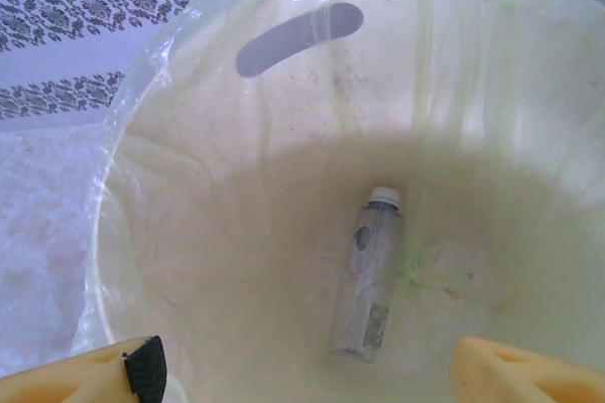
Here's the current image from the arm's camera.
> In the camera image, is the white cap located at (x=381, y=194) up or down from the blue-labelled bottle?
Up
> Does the claw lie to the right of the white cap located at (x=381, y=194) here? Reply YES or NO.
NO
> How should the gripper move sideways to get away from the blue-labelled bottle: to the left or to the right?
Left
